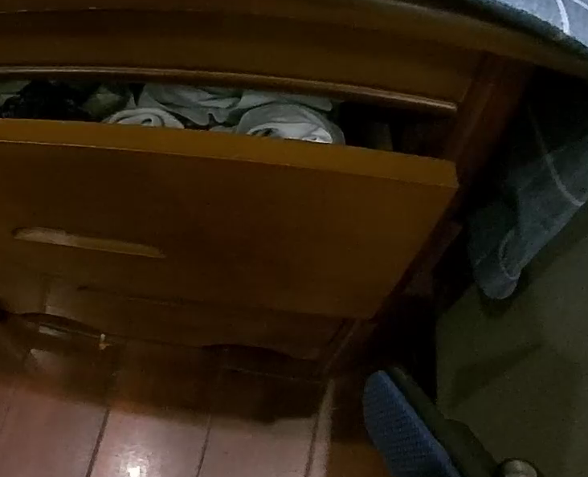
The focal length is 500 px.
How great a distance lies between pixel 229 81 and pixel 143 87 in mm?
93

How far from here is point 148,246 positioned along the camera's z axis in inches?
11.00

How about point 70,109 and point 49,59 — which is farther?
point 70,109

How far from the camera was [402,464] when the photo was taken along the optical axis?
9.5 cm

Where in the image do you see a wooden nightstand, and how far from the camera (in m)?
(474, 98), 0.215 m

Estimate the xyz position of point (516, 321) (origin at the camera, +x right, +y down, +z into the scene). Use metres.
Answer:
(0.166, 0.059, 0.332)

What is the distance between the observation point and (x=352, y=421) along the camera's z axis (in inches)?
21.31

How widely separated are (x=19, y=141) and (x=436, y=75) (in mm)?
192

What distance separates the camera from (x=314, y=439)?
1.719 feet

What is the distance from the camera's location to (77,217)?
254 mm

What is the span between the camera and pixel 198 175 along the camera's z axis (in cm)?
21.7

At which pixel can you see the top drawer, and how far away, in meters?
(128, 194), 0.233 meters

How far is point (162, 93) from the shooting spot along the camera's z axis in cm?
26.0

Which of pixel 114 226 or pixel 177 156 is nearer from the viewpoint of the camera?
pixel 177 156

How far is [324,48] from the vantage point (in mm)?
197

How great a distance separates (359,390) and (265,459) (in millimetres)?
134

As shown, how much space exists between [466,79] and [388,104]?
0.134 ft

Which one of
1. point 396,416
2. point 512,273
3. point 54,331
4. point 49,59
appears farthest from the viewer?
point 54,331

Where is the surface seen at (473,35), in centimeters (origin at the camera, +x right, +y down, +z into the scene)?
(6.3, -6.4, 14.6)
